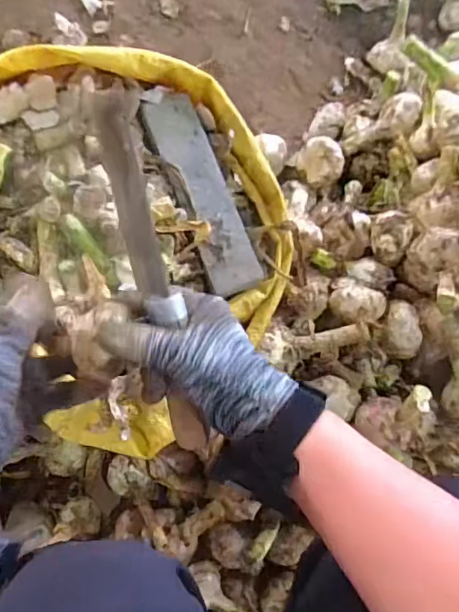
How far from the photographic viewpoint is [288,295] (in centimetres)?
54.8

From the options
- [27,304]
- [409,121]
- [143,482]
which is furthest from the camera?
[409,121]

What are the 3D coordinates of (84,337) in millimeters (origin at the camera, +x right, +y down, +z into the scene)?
(-96, 22, 328)

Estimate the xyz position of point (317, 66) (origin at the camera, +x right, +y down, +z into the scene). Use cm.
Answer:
(11.6, -32.8, 79.8)

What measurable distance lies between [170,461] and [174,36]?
0.593 metres

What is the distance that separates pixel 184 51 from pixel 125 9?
9.9 centimetres

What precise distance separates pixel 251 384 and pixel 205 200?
23.8cm

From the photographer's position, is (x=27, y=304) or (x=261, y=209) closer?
(x=27, y=304)

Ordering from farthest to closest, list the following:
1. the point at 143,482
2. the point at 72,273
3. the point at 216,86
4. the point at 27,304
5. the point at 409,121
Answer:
the point at 409,121, the point at 143,482, the point at 216,86, the point at 72,273, the point at 27,304

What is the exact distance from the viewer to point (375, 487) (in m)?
0.298

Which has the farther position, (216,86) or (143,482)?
(143,482)

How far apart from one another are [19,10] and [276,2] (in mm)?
362

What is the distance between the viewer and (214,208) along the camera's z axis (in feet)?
1.648

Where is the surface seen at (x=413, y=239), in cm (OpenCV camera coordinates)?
(18.4, -6.2, 57.1)

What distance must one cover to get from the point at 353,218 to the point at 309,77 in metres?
0.300

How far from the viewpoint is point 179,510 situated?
0.552 meters

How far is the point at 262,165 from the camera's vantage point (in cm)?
52.8

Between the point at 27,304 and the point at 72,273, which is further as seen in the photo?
the point at 72,273

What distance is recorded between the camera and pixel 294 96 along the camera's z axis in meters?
0.781

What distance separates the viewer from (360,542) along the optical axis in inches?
11.40

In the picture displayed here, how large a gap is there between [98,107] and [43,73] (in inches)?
2.31

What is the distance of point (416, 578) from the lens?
0.274 metres

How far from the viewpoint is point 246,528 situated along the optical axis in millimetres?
541
